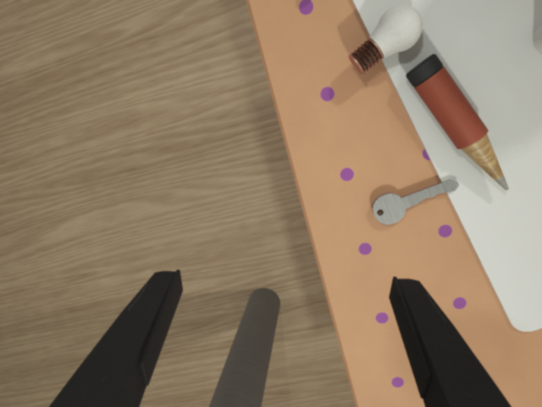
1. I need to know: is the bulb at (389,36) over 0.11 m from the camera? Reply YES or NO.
YES
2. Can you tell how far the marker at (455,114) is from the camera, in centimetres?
20.3 cm
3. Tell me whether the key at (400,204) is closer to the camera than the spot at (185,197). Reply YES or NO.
YES
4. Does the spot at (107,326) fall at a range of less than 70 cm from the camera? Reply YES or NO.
NO
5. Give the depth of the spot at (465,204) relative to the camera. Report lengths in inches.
9.1 in
